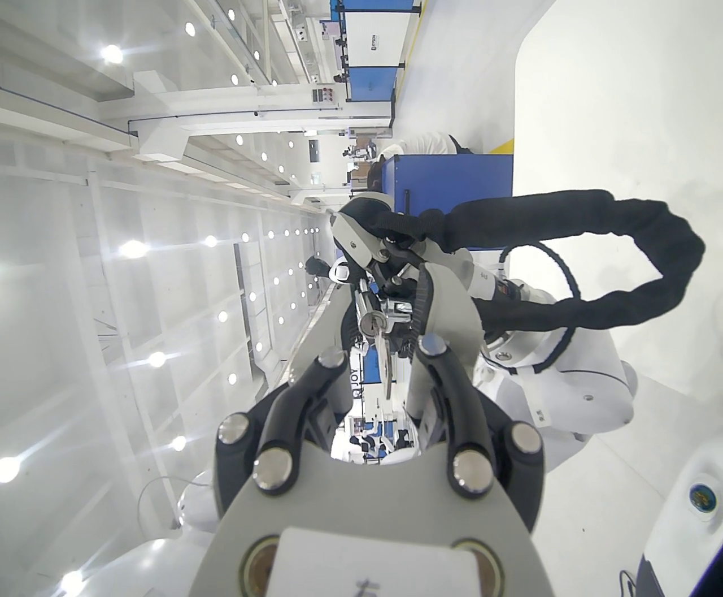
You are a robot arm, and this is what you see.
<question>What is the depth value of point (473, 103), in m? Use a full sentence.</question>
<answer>From where the picture was taken, point (473, 103) is about 2.105m away.</answer>
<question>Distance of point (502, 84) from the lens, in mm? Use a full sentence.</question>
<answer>In this image, the depth of point (502, 84) is roughly 1693mm.</answer>
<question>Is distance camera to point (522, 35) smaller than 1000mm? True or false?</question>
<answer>False</answer>
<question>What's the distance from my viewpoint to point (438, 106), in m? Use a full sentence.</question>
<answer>Seen from the camera, point (438, 106) lies at a depth of 2.988m.</answer>
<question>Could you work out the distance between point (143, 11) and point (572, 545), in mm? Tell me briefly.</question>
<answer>Straight-line distance, point (143, 11) to point (572, 545): 7670mm.</answer>
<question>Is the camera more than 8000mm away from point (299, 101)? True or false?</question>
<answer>False</answer>
